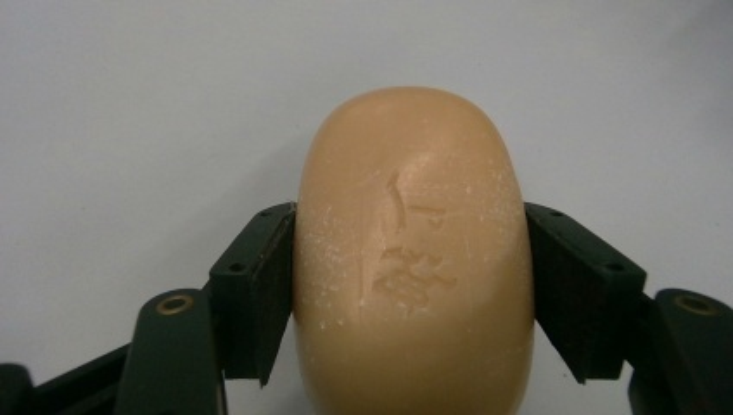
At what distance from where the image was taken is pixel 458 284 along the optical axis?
0.074m

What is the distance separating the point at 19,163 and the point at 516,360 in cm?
19.9

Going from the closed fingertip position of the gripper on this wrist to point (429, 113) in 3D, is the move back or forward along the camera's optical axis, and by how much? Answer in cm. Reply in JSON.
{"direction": "back", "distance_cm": 2.5}

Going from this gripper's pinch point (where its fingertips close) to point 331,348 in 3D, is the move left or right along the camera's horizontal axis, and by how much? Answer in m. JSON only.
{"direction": "left", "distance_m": 0.017}

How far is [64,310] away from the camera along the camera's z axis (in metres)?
0.130

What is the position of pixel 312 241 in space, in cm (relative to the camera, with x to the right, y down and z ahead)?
(-1.2, 0.7, 8.2)

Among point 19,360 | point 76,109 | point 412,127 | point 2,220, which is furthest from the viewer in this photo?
point 76,109

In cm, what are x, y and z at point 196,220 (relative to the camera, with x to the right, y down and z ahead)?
(-6.6, 0.5, 14.5)

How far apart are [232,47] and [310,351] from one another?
162 mm

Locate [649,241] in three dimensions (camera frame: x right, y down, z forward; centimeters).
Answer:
(10.9, 1.3, 14.3)

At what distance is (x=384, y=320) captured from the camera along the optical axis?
0.236 feet

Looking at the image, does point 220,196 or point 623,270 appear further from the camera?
point 220,196

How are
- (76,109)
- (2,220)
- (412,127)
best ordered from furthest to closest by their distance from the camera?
1. (76,109)
2. (2,220)
3. (412,127)

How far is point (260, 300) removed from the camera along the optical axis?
0.070 meters

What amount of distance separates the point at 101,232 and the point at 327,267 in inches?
4.50

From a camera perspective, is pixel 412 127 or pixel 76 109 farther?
pixel 76 109

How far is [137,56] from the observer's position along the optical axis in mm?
181

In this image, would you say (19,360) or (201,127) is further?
(201,127)

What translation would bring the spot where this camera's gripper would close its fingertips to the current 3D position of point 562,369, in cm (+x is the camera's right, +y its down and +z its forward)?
(5.5, 4.6, 1.0)

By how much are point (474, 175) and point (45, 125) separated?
0.186m

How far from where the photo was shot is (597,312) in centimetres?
6.8

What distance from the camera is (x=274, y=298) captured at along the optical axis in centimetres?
7.7

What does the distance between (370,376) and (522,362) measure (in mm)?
33

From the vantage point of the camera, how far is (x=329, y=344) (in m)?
0.074

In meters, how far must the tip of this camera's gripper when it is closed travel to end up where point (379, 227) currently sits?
0.037

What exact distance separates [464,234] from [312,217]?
0.033 m

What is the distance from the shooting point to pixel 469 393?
0.072m
